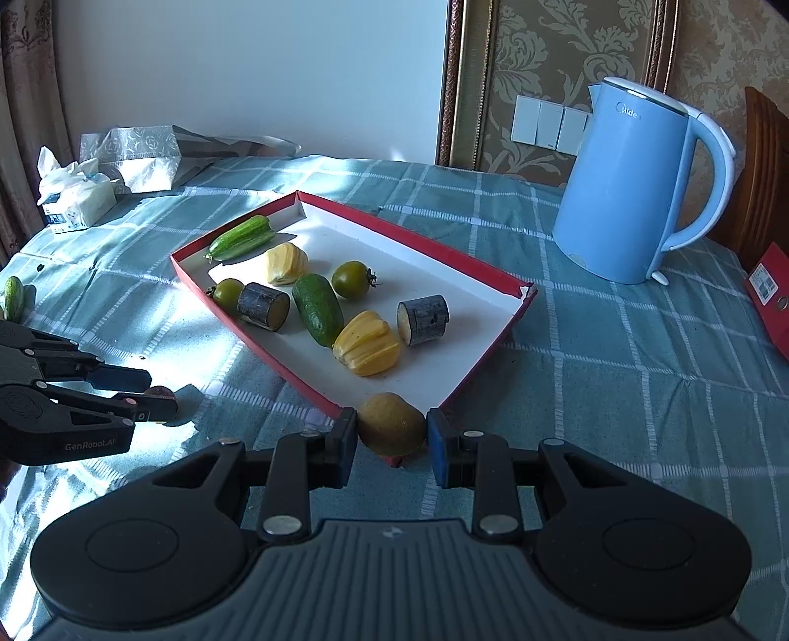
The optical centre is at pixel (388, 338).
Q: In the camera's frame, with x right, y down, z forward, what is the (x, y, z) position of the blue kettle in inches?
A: 10.6, -6.0, 12.5
